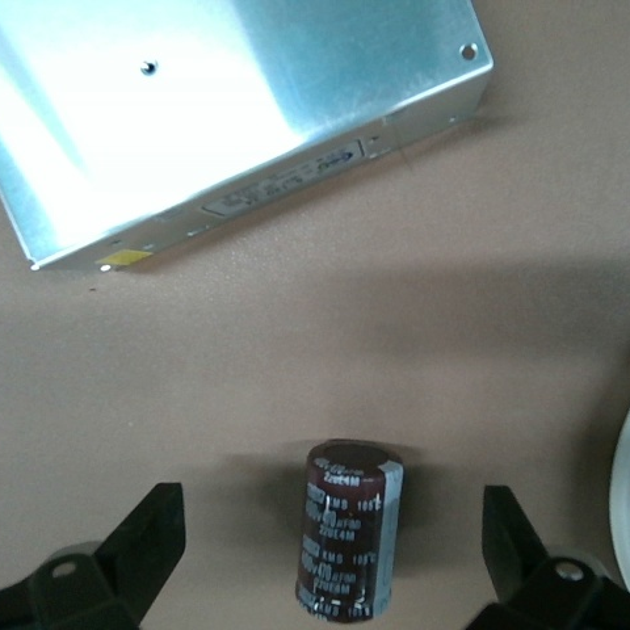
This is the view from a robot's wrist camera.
Query: Left/right offset of the capacitor at [353, 478] with respect to the end effector? Tell me briefly.
Result: Close to 7 mm right.
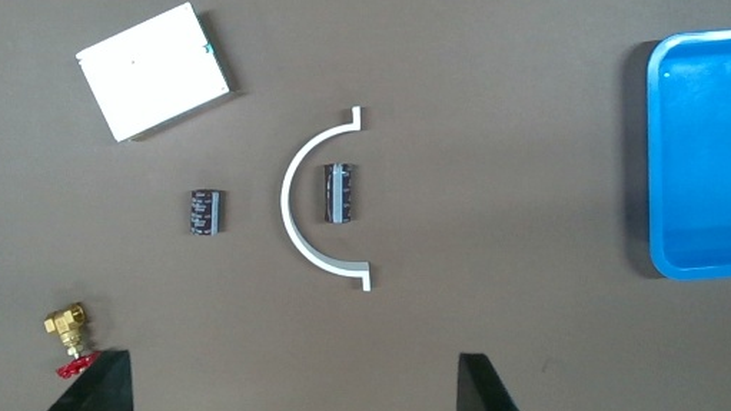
Query: Left/right offset of the white curved bracket at [348, 268] with respect to the end effector? Tell me briefly.
Result: Close to 30 mm right.
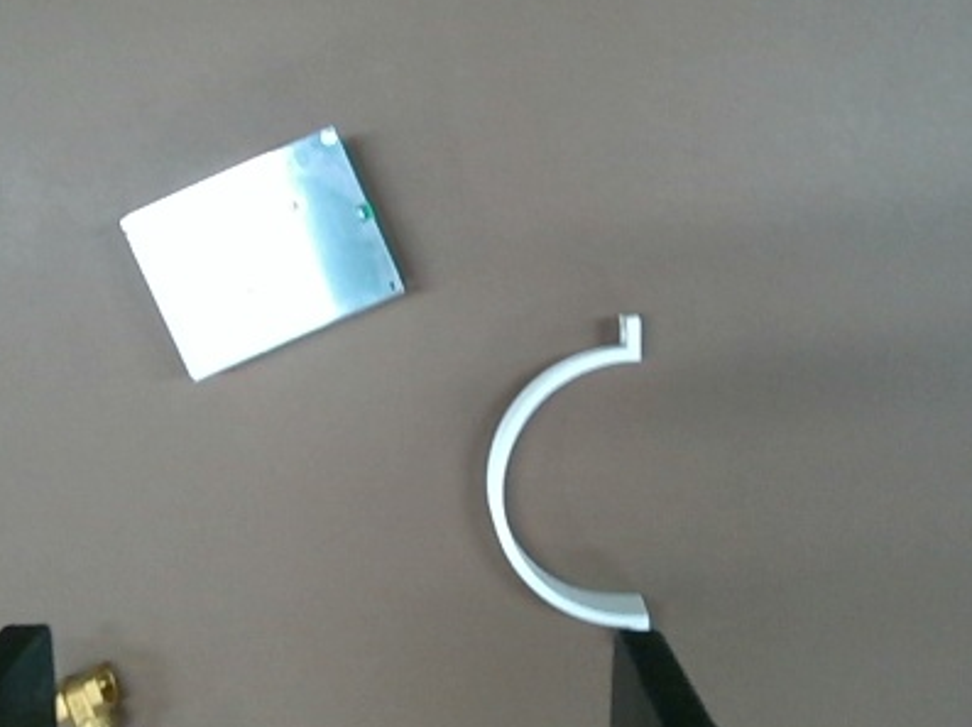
Query: Left/right offset of the white curved strip at [610, 608] with respect to the end effector? Tell me briefly.
Result: Close to 140 mm right.
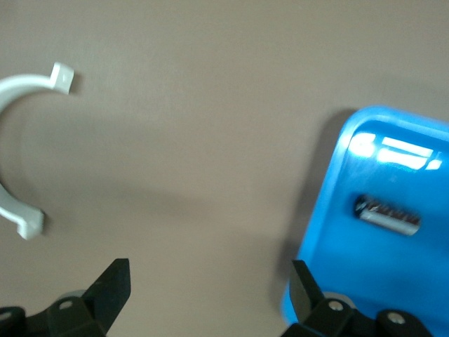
Query: Left/right offset of the white curved bracket at [29, 217] with respect to the end effector? Tell me briefly.
Result: Close to 222 mm left.
